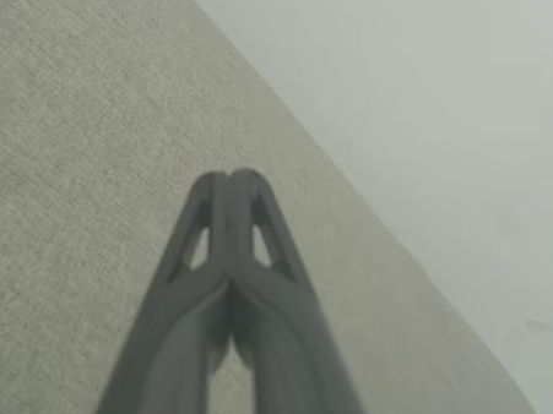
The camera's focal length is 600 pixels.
The camera sees the spot at [135, 251] at a depth of 24.8 cm.
Comparing the spot at [80, 392] with the spot at [152, 145], the object at greater depth is the spot at [152, 145].
In this photo, of the spot at [483, 408] and the spot at [327, 94], the one closer to the camera is the spot at [483, 408].
The spot at [115, 146] and the spot at [80, 263] differ in depth, and the closer of them is the spot at [80, 263].
